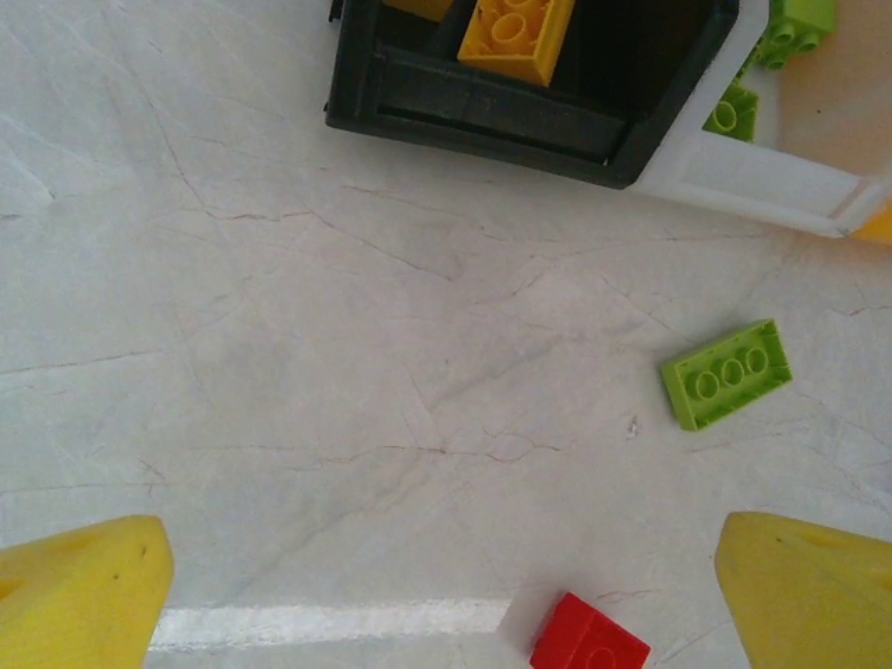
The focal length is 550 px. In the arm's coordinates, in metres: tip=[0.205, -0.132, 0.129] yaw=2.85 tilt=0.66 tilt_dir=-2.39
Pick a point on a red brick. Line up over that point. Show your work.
Red brick: at (588, 644)
Where the gripper would land: (328, 465)
Gap right in the image ≈ 0.094 m
Gap up in the image ≈ -0.069 m
Image right, in the arm's axes = (cos(yaw), sin(yaw)) = (cos(2.85), sin(2.85)) = (-0.958, 0.287)
Image up, in the arm's axes = (-sin(yaw), cos(yaw)) = (-0.287, -0.958)
Move = gap right × image right + gap up × image up = 0.094 × (-0.958, 0.287) + (-0.069) × (-0.287, -0.958) = (-0.070, 0.093) m
Goal = tip + move = (0.205, -0.132) + (-0.070, 0.093) = (0.135, -0.039) m
Distance to move = √((-0.070)² + 0.093²) = 0.116 m
Already lined up (within 0.02 m)? 0.116 ≥ 0.02, so no
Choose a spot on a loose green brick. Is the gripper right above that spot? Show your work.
Loose green brick: at (725, 374)
Where the gripper would land: (328, 465)
Gap right in the image ≈ 0.180 m
Gap up in the image ≈ 0.033 m
Image right, in the arm's axes = (cos(yaw), sin(yaw)) = (cos(2.85), sin(2.85)) = (-0.958, 0.287)
Image up, in the arm's axes = (-sin(yaw), cos(yaw)) = (-0.287, -0.958)
Move = gap right × image right + gap up × image up = 0.180 × (-0.958, 0.287) + 0.033 × (-0.287, -0.958) = (-0.182, 0.020) m
Goal = tip + move = (0.205, -0.132) + (-0.182, 0.020) = (0.023, -0.112) m
Distance to move = √((-0.182)² + 0.020²) = 0.183 m
Lined up (within 0.02 m)? 0.183 ≥ 0.02, so no
